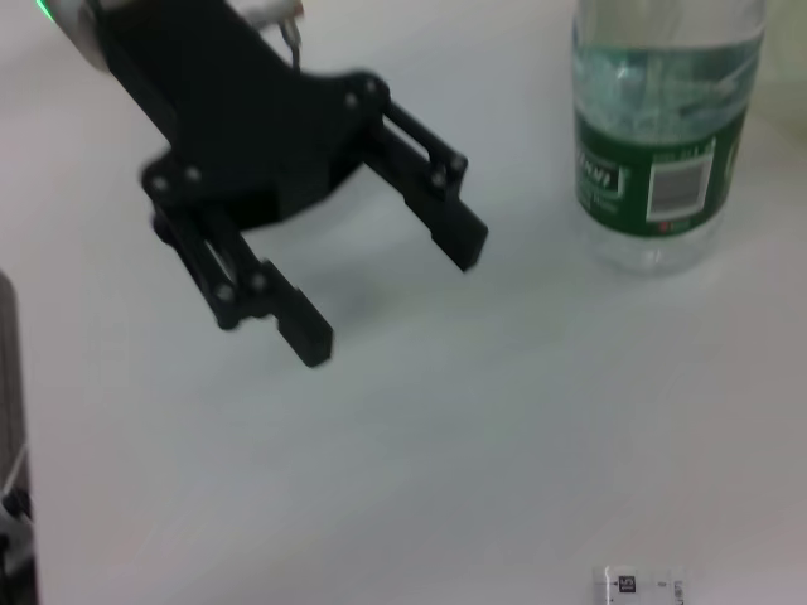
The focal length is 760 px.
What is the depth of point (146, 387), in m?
0.34
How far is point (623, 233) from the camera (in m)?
0.30
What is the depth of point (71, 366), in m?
0.35
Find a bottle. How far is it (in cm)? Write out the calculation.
Pixel: (662, 138)
Endpoints: (576, 136), (740, 136)
Apparent size = 740 - 576 = 164 px
True size ≈ 5.5 cm
Depth = focal length · true size / apparent size = 760 · 5.5 / 164 = 25.5 cm
